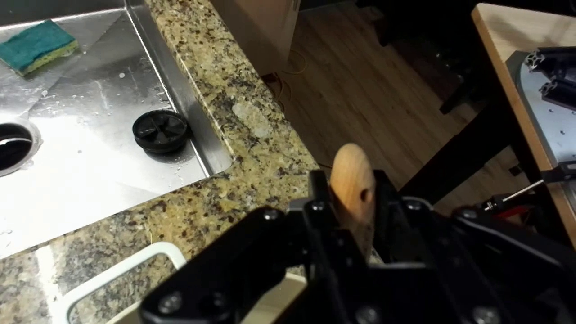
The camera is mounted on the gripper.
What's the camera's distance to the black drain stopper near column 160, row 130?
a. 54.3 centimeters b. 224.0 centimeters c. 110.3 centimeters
a. 54.3 centimeters
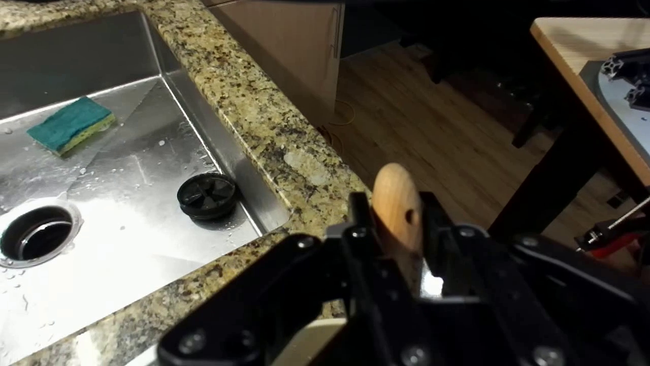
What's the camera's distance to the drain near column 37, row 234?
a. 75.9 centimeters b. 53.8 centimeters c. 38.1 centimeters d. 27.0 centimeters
b. 53.8 centimeters
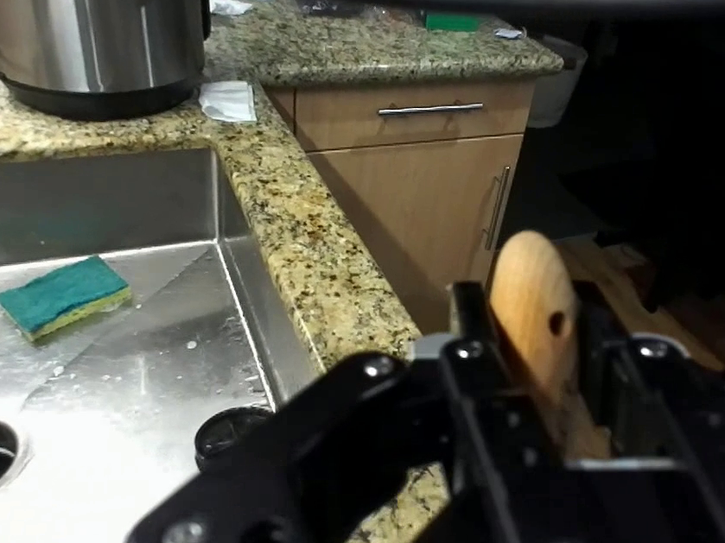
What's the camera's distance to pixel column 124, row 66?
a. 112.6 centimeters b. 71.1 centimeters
b. 71.1 centimeters
